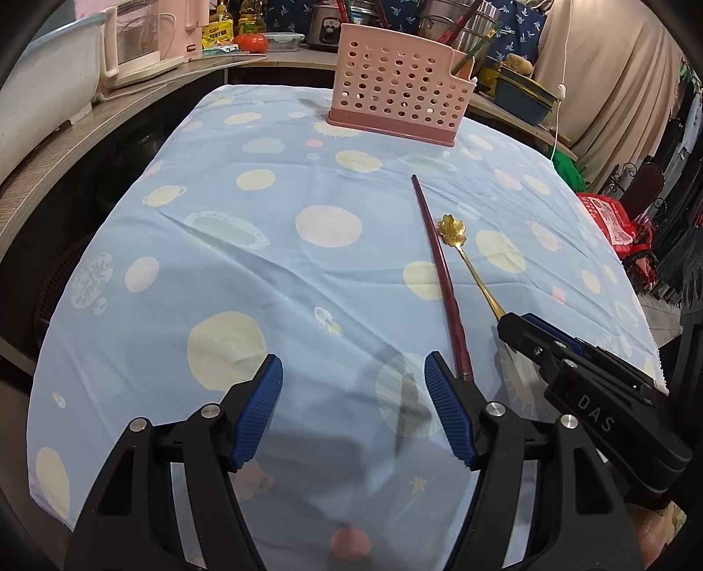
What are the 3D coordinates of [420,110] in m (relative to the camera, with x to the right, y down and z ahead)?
(0.090, -0.228, 0.291)

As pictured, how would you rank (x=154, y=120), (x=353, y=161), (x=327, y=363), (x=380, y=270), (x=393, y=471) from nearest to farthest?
1. (x=393, y=471)
2. (x=327, y=363)
3. (x=380, y=270)
4. (x=353, y=161)
5. (x=154, y=120)

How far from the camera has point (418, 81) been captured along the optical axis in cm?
25.7

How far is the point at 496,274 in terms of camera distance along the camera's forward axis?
19.4cm

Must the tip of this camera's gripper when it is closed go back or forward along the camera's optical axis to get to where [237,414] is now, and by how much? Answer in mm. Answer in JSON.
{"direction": "back", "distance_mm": 58}

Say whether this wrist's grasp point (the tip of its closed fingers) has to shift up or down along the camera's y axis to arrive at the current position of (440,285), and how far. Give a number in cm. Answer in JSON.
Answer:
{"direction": "up", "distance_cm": 3.5}

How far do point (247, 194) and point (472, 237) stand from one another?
0.193m

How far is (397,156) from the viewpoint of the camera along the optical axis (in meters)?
0.280

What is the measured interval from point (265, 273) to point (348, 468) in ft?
0.393

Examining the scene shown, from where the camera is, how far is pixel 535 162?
412 millimetres

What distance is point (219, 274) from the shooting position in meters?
0.154

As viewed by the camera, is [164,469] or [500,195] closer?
[164,469]

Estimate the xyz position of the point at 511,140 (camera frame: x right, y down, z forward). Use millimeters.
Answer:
(353, -320, 460)

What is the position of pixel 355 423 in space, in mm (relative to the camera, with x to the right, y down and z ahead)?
(2, 67, 119)

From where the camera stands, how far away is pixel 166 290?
14.1 centimetres

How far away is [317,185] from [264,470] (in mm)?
211

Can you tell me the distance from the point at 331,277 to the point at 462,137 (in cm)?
36.0

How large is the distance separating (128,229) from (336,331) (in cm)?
19.0

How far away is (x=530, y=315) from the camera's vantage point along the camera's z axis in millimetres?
158

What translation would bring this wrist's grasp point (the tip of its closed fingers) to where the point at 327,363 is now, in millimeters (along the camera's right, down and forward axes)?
(-12, 6, 5)

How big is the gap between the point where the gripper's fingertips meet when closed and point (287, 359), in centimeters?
3.3

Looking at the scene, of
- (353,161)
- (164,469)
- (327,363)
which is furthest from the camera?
(353,161)

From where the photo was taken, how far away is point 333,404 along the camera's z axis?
0.123m

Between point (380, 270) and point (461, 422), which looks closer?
point (461, 422)

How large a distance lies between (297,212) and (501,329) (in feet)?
0.544

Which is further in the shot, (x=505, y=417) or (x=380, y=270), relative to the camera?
(x=380, y=270)

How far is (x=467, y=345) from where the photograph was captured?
153mm
